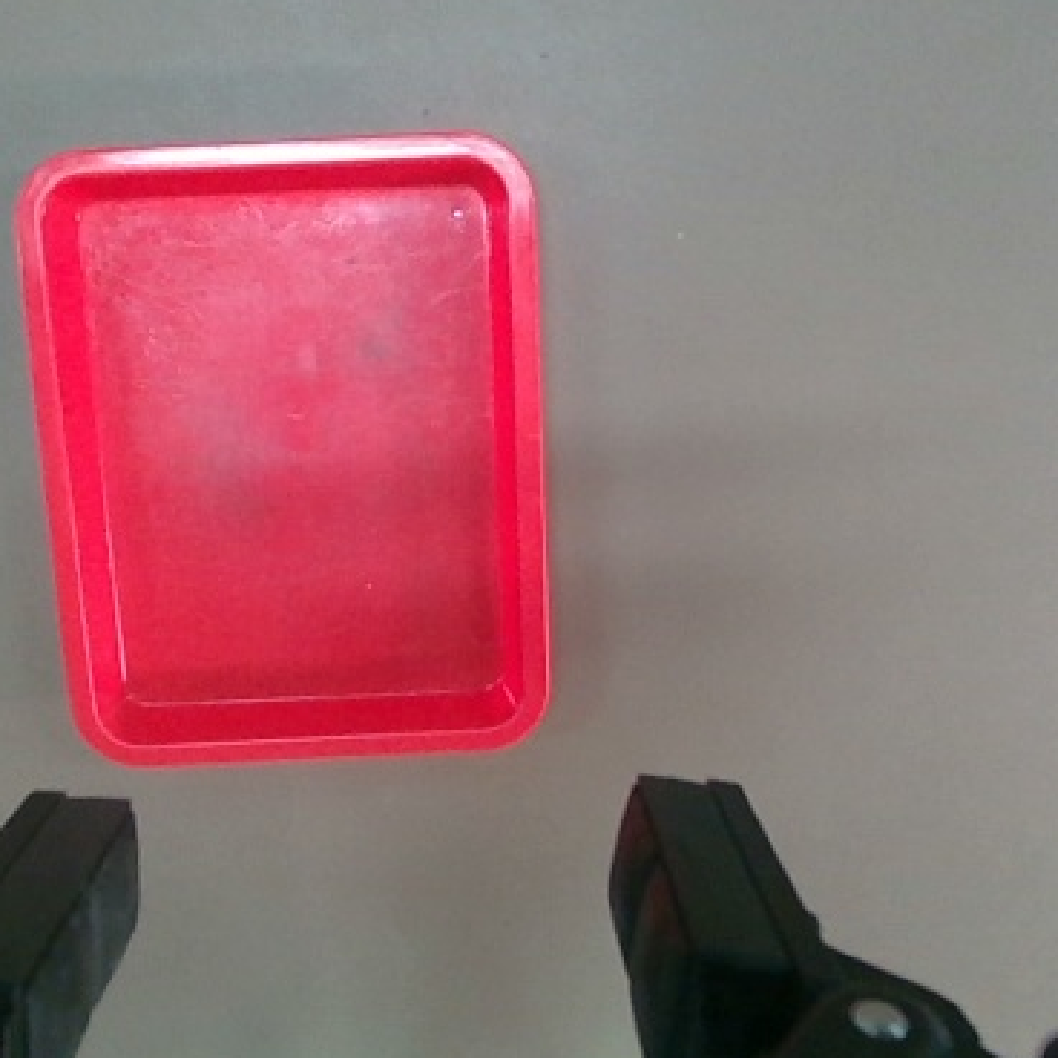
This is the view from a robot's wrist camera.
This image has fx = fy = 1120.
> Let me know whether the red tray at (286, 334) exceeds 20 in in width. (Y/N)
N
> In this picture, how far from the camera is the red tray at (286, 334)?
60.5 cm
